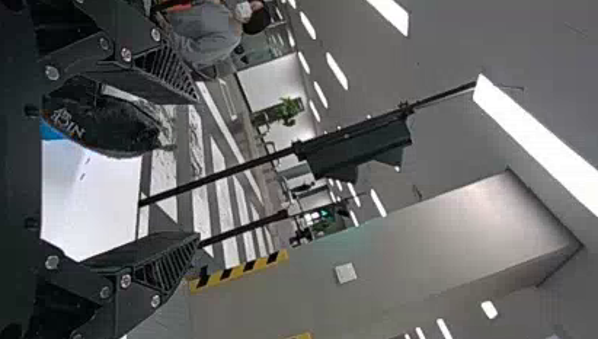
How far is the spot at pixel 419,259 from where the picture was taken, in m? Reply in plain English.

The distance from the camera to the spot at pixel 419,259 is 2.20 meters.

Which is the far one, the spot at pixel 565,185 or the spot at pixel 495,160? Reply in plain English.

Of the spot at pixel 565,185 and the spot at pixel 495,160, the more remote from the camera is the spot at pixel 495,160.

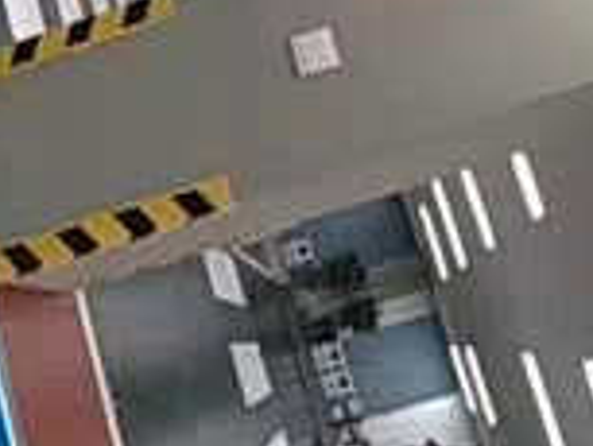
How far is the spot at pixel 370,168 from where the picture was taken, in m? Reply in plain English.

The distance from the camera to the spot at pixel 370,168 is 2.59 meters.

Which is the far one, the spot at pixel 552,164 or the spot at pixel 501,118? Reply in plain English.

Of the spot at pixel 552,164 and the spot at pixel 501,118, the more remote from the camera is the spot at pixel 552,164.

